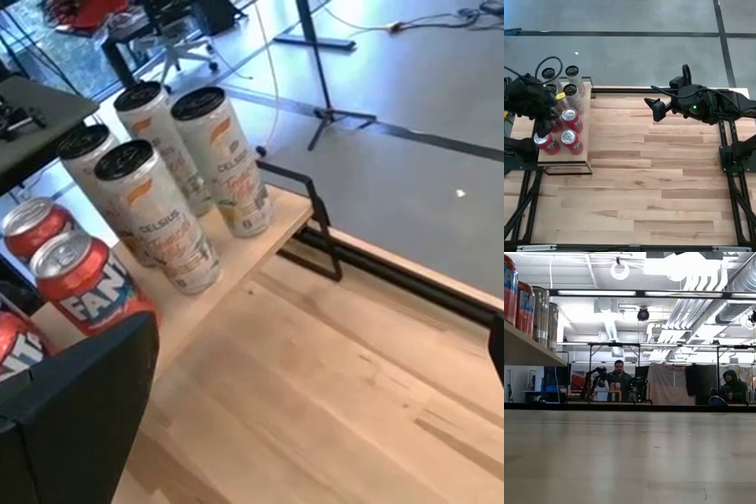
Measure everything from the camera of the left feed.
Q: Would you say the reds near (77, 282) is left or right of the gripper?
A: left
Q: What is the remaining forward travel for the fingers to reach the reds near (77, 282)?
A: approximately 23.4 cm
